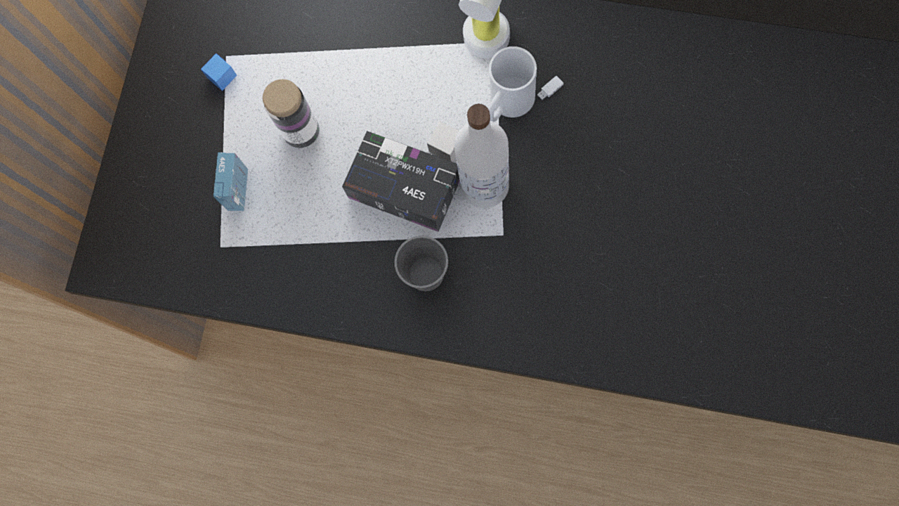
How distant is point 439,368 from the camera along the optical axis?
7.699 ft

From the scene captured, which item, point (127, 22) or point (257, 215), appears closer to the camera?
point (257, 215)

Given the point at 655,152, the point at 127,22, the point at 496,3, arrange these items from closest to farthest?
the point at 496,3, the point at 655,152, the point at 127,22

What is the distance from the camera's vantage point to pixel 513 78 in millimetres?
1596

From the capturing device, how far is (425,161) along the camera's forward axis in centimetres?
151.1

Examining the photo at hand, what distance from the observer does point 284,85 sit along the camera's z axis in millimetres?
1463

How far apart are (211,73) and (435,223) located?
17.84 inches

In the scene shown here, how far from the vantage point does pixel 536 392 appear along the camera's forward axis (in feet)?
7.61

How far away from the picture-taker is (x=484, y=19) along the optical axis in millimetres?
1484

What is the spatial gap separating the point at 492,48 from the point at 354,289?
1.461ft

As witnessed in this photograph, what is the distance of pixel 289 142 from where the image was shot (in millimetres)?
1571

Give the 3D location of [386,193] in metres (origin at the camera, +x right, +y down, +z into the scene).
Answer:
(-0.096, -0.091, 1.502)

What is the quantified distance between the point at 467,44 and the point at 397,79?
128 mm

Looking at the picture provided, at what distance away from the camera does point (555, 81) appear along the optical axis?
1587 mm

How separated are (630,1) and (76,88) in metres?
1.12

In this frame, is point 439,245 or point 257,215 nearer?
point 439,245

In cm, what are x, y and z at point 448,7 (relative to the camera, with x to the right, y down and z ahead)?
(-0.2, -41.0, 163.9)
